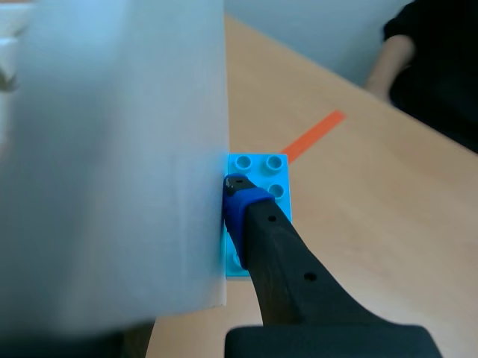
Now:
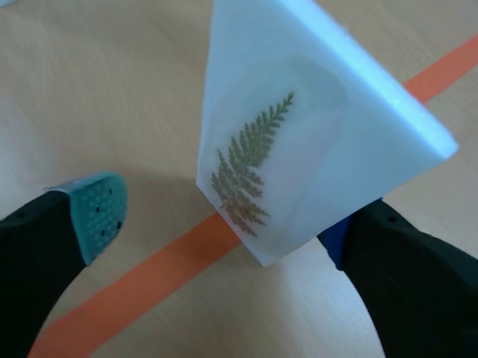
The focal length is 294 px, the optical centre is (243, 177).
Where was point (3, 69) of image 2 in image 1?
out of view
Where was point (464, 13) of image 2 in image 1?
[288, 126]
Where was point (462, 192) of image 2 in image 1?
hidden
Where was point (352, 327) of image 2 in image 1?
[201, 341]
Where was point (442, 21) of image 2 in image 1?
[273, 133]
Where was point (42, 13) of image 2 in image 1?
out of view
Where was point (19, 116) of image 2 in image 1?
out of view
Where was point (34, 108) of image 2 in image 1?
out of view
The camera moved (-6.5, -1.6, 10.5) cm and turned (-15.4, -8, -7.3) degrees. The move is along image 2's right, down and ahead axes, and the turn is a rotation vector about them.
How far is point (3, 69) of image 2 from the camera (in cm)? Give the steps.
In image 1: out of view, so can't triangulate
Depth ~ 17.5 cm
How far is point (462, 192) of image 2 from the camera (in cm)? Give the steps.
In image 1: hidden, so can't triangulate
Depth ~ 18.2 cm
